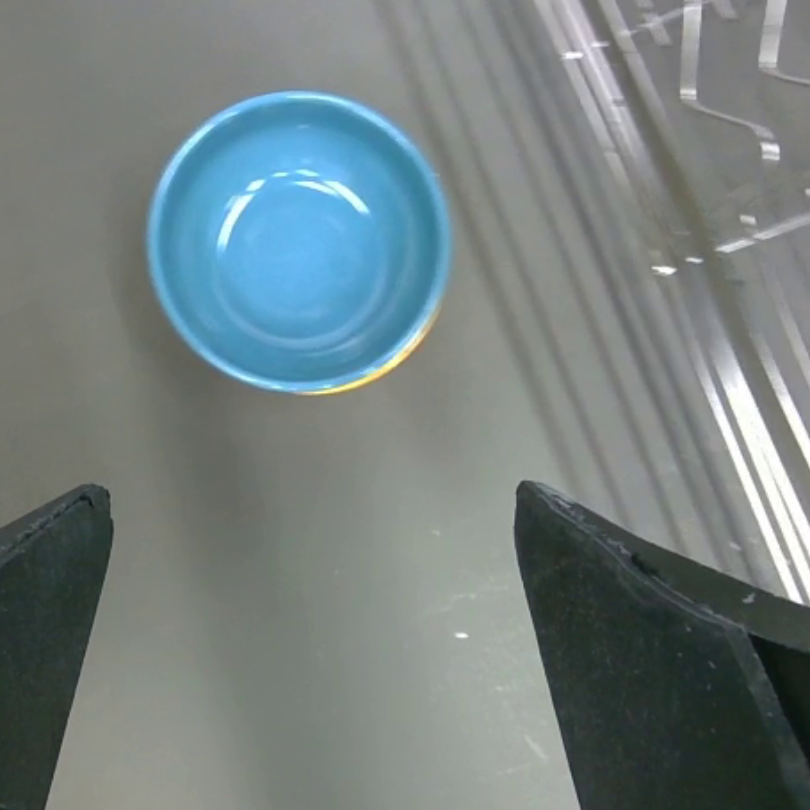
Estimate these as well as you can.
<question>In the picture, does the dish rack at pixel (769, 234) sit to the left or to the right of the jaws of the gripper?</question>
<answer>Right</answer>
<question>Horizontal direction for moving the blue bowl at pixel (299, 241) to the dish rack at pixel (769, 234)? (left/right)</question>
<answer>Right</answer>
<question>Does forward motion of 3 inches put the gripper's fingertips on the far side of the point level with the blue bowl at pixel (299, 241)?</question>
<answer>No</answer>
